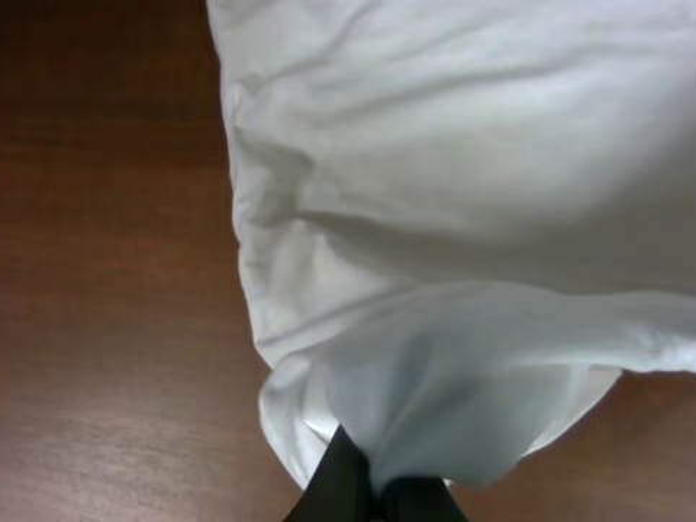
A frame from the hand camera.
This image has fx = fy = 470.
<question>What is the distance between the camera and point (115,384) (m)? Leave out the unit.</question>
<answer>0.31</answer>
<question>Camera distance of point (151,231) (m)? Leave out the unit.</question>
<answer>0.31</answer>
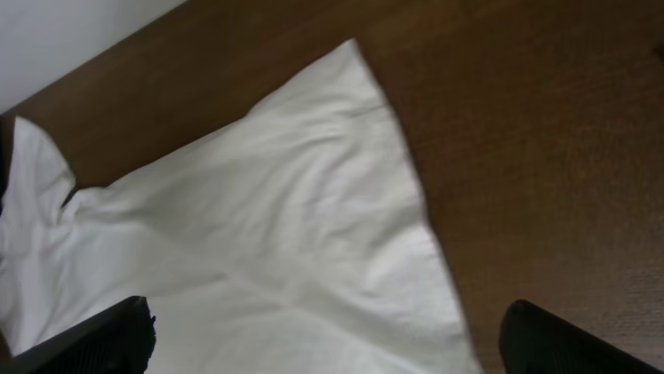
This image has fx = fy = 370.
<question>What is the distance between the camera and point (526,75) (m)? Leave out the unit.</question>
<answer>0.28</answer>
<question>Camera distance of point (117,52) (m)? Leave out the unit.</question>
<answer>0.45</answer>
